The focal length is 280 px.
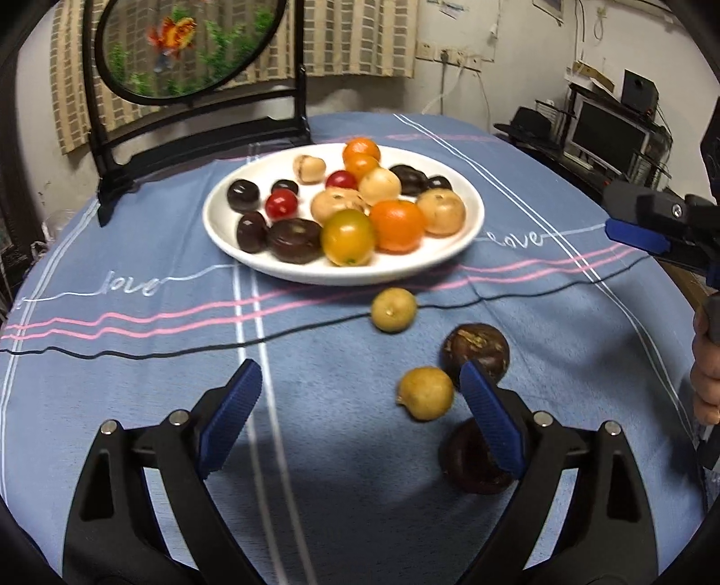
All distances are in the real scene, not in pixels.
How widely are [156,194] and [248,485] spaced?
38.5 cm

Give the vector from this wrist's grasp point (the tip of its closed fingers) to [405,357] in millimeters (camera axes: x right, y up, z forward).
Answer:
(27, -7, 26)

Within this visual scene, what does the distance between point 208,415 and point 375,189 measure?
0.218 m

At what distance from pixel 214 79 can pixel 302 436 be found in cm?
44.1

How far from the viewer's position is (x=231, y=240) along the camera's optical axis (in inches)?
7.89

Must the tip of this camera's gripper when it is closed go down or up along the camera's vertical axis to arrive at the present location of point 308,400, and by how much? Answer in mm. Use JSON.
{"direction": "down", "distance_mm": 26}

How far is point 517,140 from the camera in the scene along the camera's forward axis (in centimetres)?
97.7

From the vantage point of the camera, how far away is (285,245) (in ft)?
0.600

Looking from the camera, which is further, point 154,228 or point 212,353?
point 154,228

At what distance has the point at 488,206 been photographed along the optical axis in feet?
0.908

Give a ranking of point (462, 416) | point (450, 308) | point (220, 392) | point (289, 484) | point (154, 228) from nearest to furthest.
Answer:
1. point (220, 392)
2. point (289, 484)
3. point (462, 416)
4. point (450, 308)
5. point (154, 228)

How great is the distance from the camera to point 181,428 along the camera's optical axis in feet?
0.201

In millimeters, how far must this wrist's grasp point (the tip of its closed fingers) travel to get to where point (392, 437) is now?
45

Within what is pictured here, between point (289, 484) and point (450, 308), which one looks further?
point (450, 308)

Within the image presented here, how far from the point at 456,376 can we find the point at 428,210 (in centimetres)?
13.1

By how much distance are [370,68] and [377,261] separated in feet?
2.829

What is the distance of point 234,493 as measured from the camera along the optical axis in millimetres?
94

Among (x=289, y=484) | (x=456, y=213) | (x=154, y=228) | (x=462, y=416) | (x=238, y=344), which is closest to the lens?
(x=289, y=484)

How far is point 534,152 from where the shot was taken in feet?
3.070

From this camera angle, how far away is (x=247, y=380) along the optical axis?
0.096 metres

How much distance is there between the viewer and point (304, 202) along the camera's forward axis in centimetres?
26.4

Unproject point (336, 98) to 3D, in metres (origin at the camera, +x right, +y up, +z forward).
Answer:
(-0.088, 0.714, 0.881)

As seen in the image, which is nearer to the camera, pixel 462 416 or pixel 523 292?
pixel 462 416

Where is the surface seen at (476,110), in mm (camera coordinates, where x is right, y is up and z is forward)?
(549, 818, 1021)

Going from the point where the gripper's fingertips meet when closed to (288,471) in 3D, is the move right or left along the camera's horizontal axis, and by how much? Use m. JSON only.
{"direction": "left", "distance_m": 0.034}

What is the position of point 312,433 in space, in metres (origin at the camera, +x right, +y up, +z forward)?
(-0.023, -0.074, 0.123)

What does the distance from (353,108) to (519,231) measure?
0.951 metres
